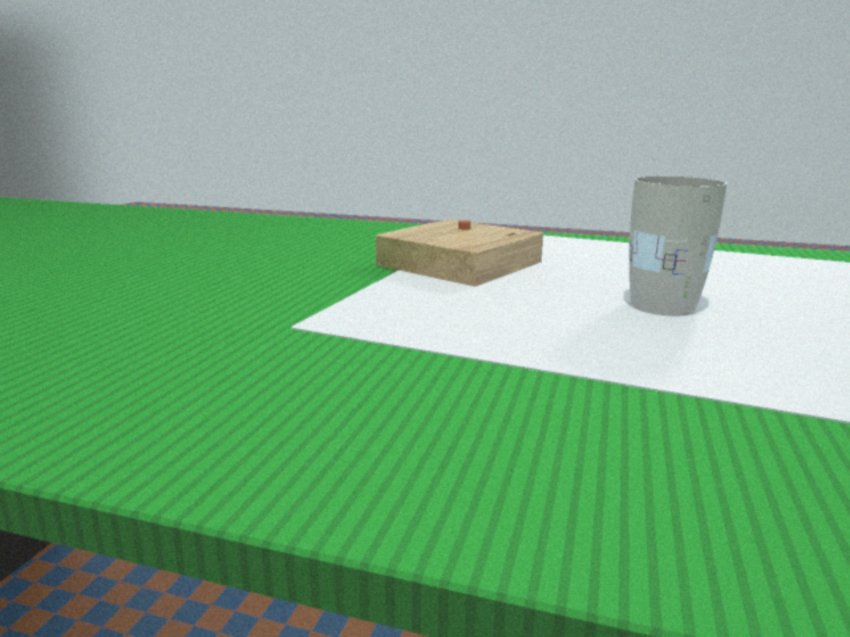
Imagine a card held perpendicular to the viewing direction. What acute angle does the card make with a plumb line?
19 deg.
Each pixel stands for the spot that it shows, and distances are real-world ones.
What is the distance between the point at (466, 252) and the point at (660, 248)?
177 millimeters.
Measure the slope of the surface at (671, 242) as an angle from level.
87 deg.
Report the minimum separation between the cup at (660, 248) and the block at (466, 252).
128 millimeters.
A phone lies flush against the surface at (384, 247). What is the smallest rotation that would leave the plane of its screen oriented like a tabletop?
90 deg.
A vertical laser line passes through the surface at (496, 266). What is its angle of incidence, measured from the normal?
90 deg.
